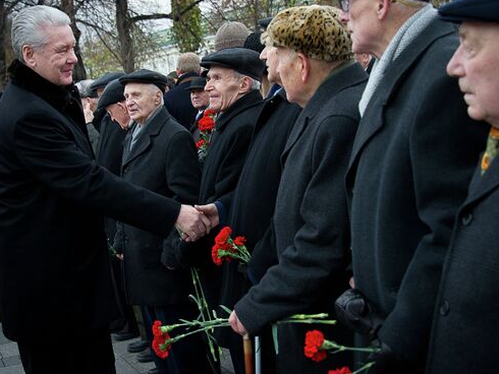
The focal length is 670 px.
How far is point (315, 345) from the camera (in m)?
2.232
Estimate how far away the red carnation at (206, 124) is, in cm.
491.0
